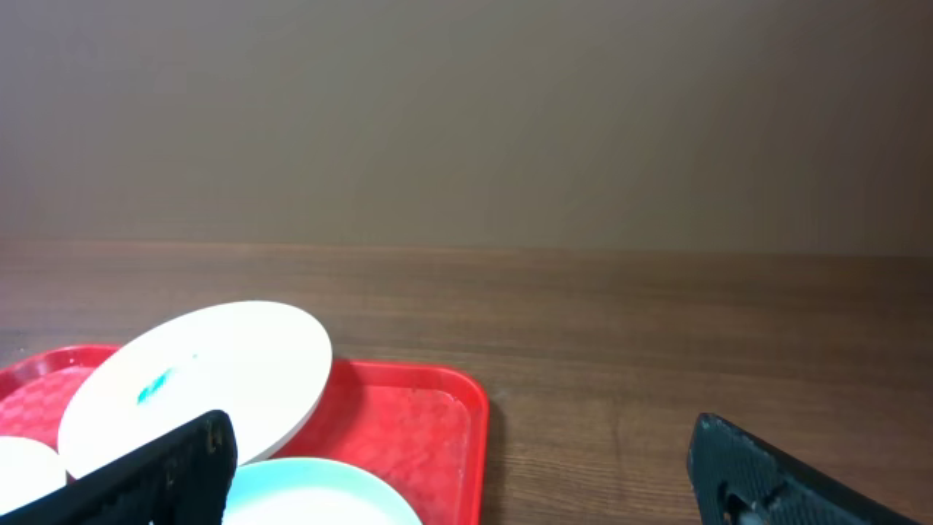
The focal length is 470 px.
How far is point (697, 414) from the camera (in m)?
0.350
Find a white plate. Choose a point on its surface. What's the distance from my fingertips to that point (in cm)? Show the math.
Where the fingertips would meet: pixel (461, 434), depth ≈ 9.5 cm
White plate: pixel (220, 381), depth ≈ 38.8 cm
Ahead = object depth - fingertip depth = 38.8 - 9.5 = 29.3 cm
Right of the fingertips ≈ -19.9 cm
Down from the fingertips ≈ 6.5 cm
Distance = √(ahead² + right² + down²) = √(29.3² + (-19.9)² + 6.5²) = 36.0 cm
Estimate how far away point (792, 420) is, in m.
0.341
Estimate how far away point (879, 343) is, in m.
0.417
